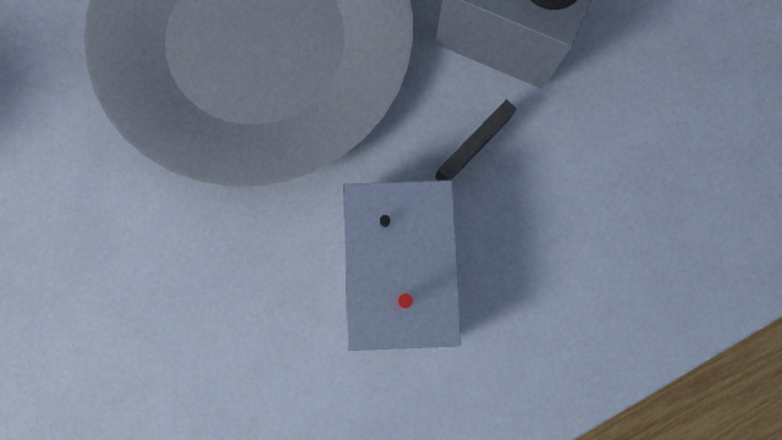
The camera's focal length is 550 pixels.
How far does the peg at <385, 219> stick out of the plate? About 8mm
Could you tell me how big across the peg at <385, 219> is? About 6mm
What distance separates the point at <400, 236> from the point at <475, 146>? About 77mm
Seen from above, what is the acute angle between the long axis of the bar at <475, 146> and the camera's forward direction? About 42 deg
